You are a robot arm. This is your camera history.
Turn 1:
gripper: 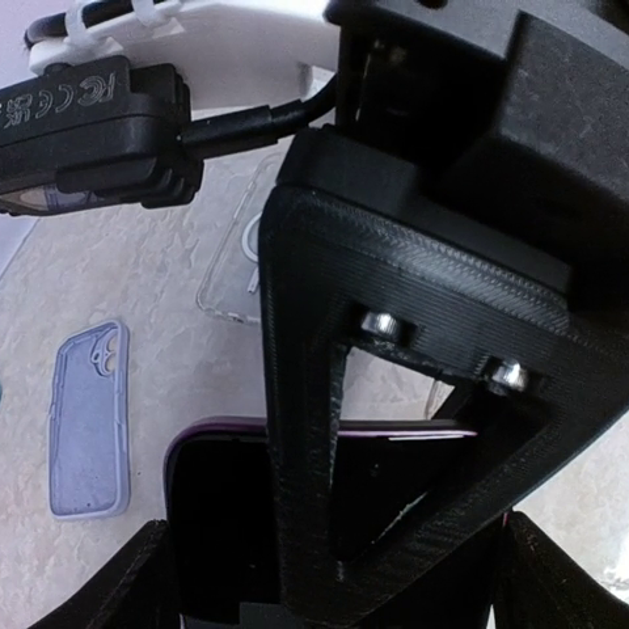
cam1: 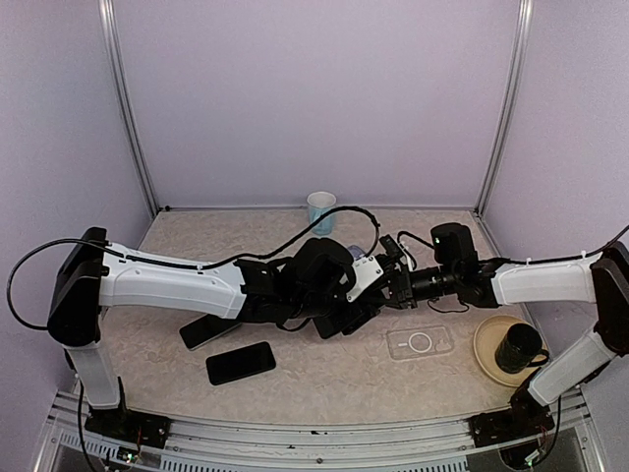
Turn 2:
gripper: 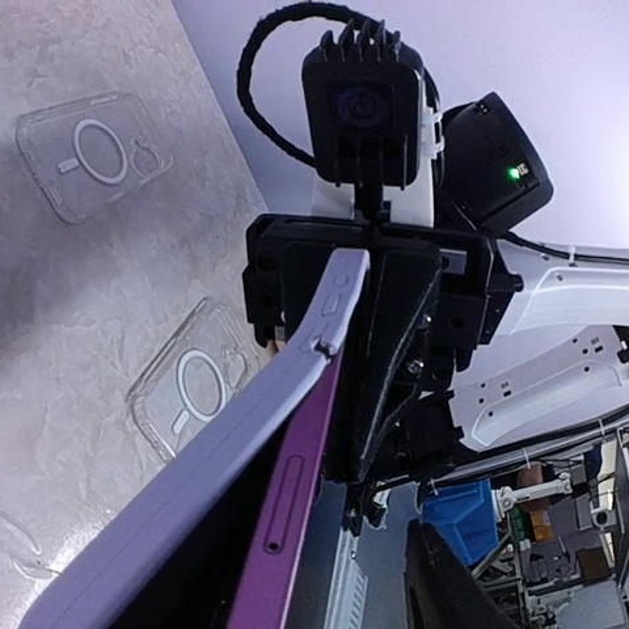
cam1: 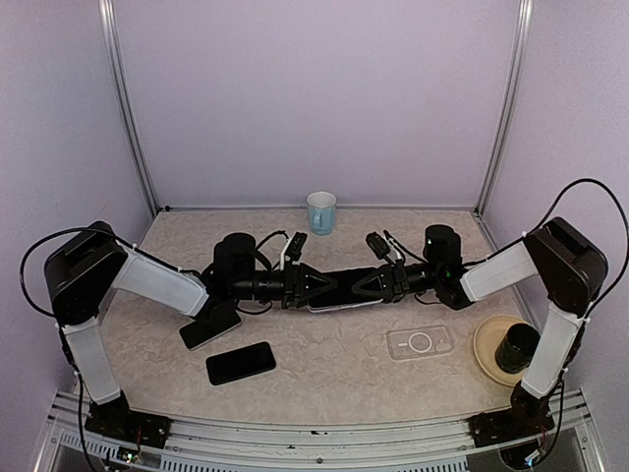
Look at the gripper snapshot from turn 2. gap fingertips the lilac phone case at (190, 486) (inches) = 1.7
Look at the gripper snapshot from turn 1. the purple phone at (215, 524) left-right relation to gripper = left
